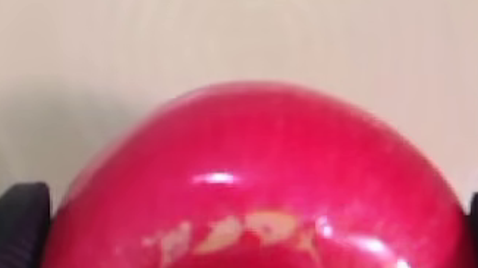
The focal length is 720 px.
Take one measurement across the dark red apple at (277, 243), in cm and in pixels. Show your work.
Real span ≈ 5.9 cm
Opposite edges: (47, 243), (469, 243)
Span in the image = 469 − 47 = 422 px
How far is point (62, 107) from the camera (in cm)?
20.2
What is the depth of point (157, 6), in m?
0.210
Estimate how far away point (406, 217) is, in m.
0.096
